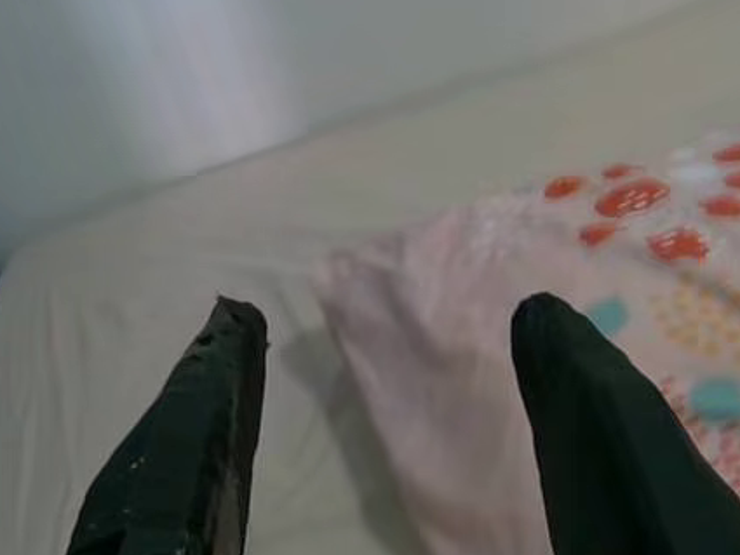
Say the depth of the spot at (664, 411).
0.079 m.

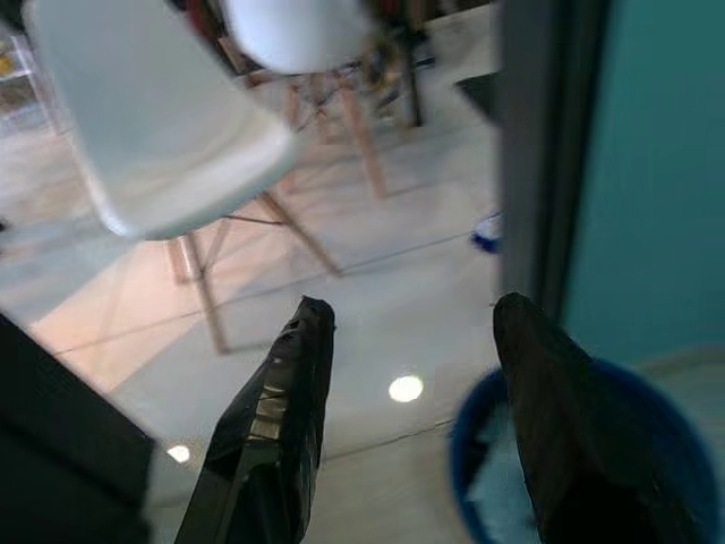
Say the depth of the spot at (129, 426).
0.918 m.

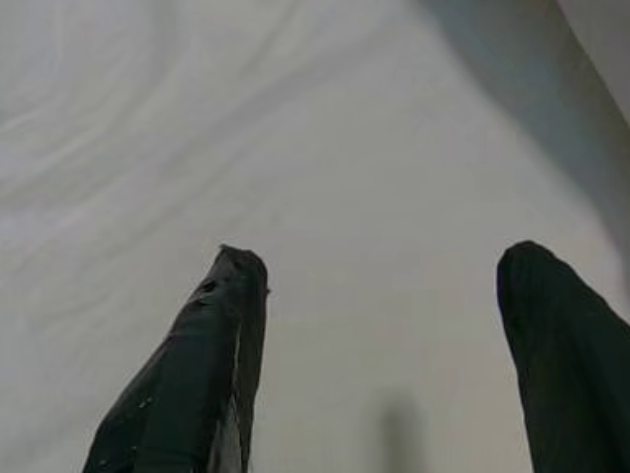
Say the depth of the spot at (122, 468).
0.065 m.

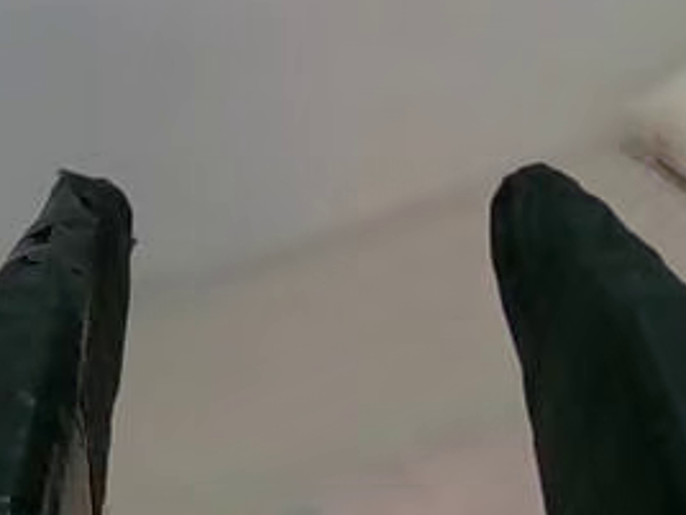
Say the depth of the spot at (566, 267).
0.092 m.

